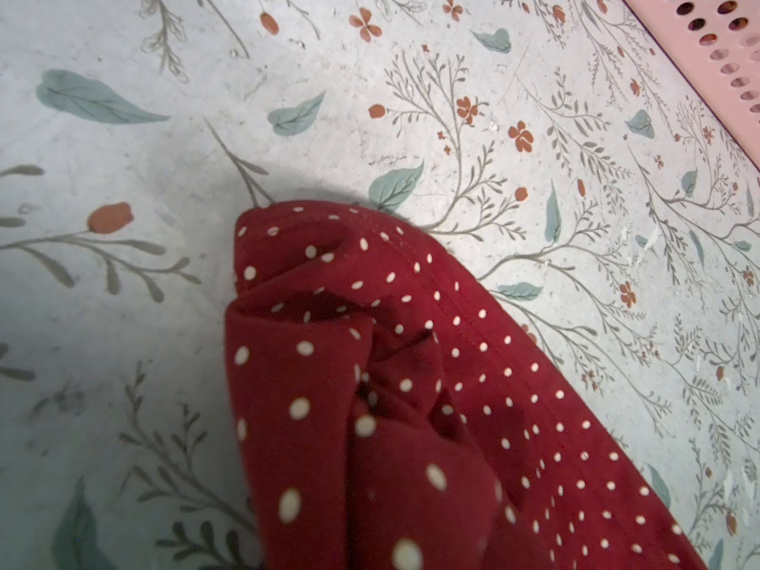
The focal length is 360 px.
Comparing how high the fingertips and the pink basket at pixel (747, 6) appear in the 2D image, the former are lower.
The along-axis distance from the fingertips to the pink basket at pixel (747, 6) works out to 7.9 inches.
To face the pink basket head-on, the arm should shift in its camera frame up.
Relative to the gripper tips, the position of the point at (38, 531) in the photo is lower.
